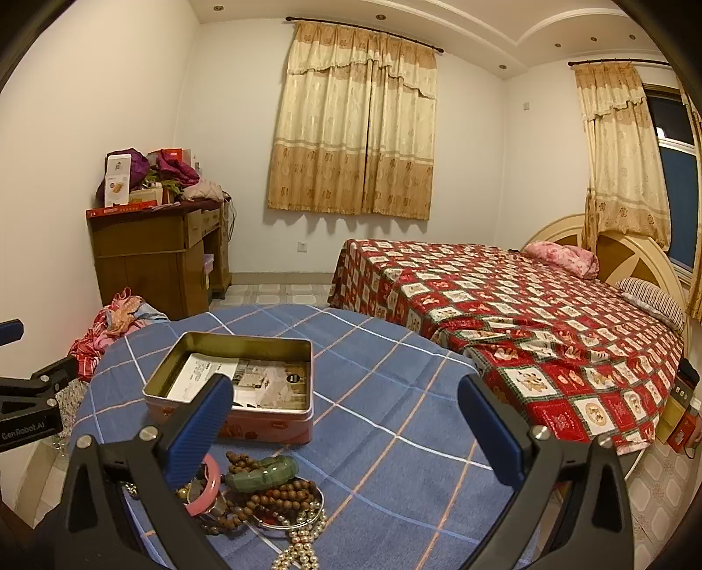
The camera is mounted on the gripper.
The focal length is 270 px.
**Question:** camera to pixel column 310, row 290 distance pls
**Answer:** ~2.39 m

**Question:** Between pixel column 451, row 181 and pixel column 428, row 215, how far is it?
**Answer:** ~0.48 m

**Question:** Say whether pixel column 360, row 197 is located less than 4 m from the camera that shot this.
**Answer:** yes

**Question:** does the camera sit more than 0.2 m from pixel column 447, row 324
**Answer:** yes

**Question:** distance camera pixel column 428, row 215
**Answer:** ~2.44 m

**Question:** Find the depth of pixel column 572, row 263.
**Answer:** ~1.37 m

**Question:** How much is the distance from pixel column 310, row 290 to pixel column 572, row 263?
**Answer:** ~2.17 m

**Question:** what is distance of pixel column 451, row 181 to the camera
**Answer:** ~2.39 m

